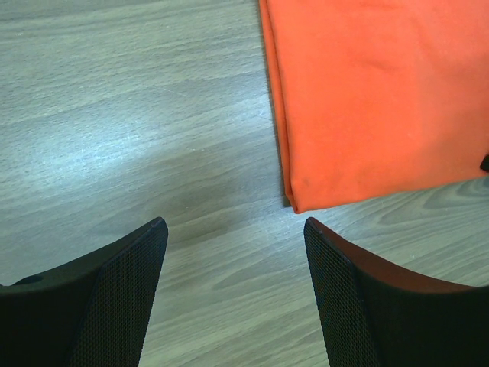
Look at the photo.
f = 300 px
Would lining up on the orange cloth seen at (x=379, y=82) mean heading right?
Yes.

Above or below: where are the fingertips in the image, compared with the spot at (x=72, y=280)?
The fingertips appear above the spot at (x=72, y=280) in the image.

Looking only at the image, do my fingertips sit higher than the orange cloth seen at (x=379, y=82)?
No.

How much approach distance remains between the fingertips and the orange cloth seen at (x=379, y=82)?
11.4 cm or so.

